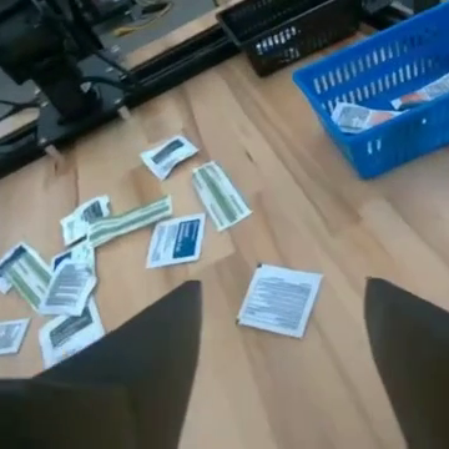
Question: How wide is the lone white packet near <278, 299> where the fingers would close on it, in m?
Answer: 0.049

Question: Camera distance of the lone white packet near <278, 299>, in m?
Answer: 0.280

